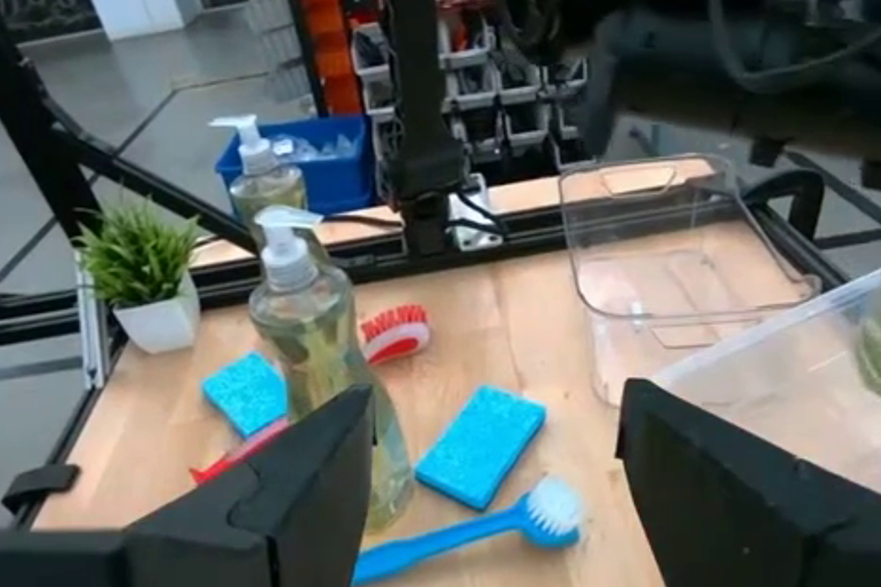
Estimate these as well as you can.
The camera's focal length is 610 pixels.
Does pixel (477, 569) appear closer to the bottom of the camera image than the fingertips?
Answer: Yes.
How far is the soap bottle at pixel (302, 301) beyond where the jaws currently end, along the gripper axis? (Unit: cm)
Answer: Counting only the direction the gripper points, the soap bottle at pixel (302, 301) is ahead of the jaw tips by 23.0 cm.
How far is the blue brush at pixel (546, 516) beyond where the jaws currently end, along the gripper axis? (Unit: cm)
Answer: Counting only the direction the gripper points, the blue brush at pixel (546, 516) is ahead of the jaw tips by 22.8 cm.
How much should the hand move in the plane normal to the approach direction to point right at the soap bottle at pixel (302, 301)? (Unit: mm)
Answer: To center the soap bottle at pixel (302, 301) on the tool axis, the gripper moves 86 mm to the left and 67 mm down.
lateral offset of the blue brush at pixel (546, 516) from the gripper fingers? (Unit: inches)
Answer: The horizontal offset in the image from the tool tip to the blue brush at pixel (546, 516) is 2.5 in to the right.
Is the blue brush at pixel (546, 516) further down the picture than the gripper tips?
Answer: Yes.
